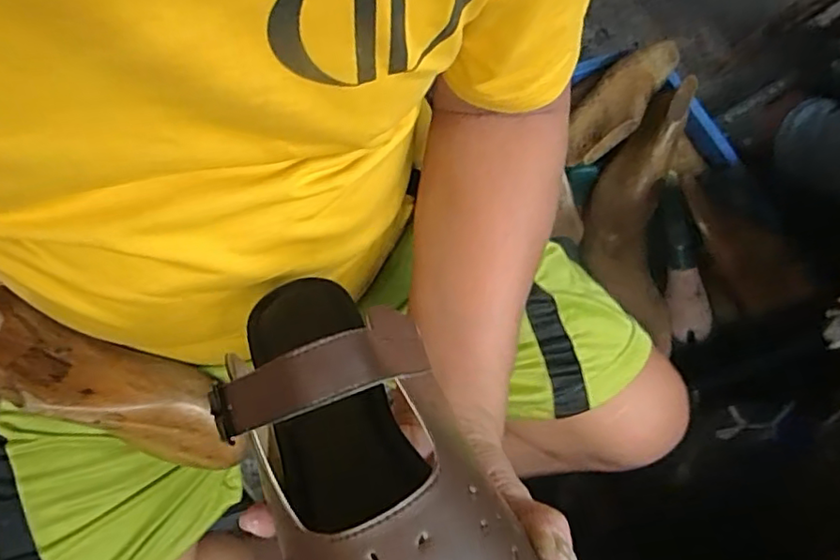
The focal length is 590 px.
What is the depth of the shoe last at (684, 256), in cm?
80.0
